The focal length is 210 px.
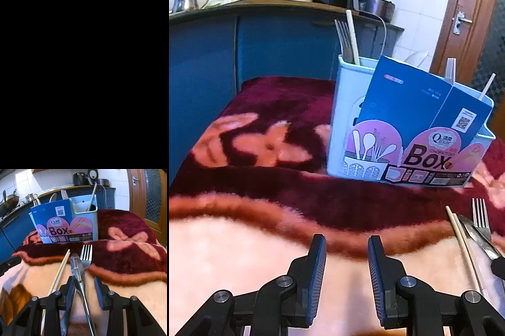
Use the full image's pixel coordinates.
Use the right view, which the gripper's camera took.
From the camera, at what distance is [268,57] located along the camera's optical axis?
55.8cm

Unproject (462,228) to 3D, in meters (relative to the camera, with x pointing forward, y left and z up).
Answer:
(0.177, -0.123, -0.058)

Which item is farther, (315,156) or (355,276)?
(315,156)

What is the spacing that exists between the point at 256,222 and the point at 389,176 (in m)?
0.14

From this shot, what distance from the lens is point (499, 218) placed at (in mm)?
199

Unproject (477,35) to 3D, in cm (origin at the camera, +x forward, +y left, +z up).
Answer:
(94.6, -88.1, 88.9)

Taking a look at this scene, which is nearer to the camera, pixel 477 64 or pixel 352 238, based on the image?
pixel 352 238

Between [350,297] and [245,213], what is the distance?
10.9cm

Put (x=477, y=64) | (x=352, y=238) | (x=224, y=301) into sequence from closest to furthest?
(x=224, y=301) → (x=352, y=238) → (x=477, y=64)

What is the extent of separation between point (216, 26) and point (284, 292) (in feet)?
1.82

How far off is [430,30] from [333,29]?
856 mm

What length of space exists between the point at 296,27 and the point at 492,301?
0.78 m

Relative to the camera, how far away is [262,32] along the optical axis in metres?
0.48

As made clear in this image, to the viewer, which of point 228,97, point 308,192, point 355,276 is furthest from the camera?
point 228,97

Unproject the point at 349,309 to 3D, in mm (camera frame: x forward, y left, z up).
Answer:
(120, -7, -95)

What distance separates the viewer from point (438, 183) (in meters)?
0.23

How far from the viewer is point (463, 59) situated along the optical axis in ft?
3.58

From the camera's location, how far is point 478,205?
0.20 meters

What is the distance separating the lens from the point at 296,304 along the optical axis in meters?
0.07

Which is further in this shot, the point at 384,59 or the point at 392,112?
the point at 392,112

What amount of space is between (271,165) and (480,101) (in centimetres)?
23.6

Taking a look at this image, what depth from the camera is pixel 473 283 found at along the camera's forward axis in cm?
13.5

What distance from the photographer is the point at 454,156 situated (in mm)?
198
